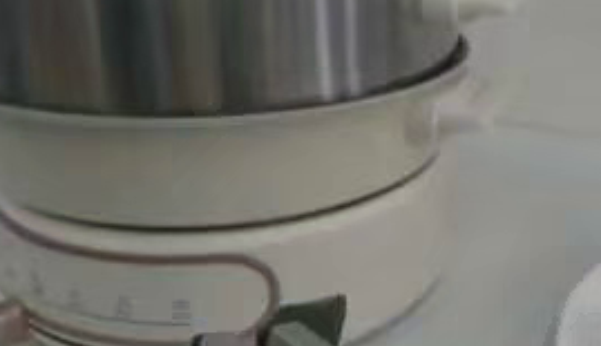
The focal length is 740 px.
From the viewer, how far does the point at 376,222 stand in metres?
0.383

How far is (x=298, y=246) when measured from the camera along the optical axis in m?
0.365

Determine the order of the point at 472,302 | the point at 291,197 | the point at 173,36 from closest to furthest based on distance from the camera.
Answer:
the point at 173,36
the point at 291,197
the point at 472,302

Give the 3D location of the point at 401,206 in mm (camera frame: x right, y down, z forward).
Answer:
(54, 18, 392)

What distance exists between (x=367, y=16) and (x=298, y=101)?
5.1 cm

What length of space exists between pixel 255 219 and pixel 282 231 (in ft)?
0.047

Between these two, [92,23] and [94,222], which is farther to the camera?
[94,222]

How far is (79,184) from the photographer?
1.172ft

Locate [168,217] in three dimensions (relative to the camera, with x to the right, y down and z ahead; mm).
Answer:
(-57, 20, 356)

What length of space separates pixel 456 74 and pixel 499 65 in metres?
0.341

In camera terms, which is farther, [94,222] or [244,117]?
[94,222]

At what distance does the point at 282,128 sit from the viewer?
0.339 m

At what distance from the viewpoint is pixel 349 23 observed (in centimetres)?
33.5

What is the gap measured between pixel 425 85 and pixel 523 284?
176 millimetres

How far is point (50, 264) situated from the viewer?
1.250 ft

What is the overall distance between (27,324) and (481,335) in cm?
24.0

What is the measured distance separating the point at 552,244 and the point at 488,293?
0.268ft

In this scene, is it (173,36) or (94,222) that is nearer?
(173,36)

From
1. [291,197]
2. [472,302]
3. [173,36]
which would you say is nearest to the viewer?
[173,36]

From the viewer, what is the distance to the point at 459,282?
47.8 centimetres

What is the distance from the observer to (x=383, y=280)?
402 mm

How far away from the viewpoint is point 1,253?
0.411 meters

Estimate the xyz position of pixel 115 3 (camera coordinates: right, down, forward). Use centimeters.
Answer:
(-7.2, -6.8, 31.4)
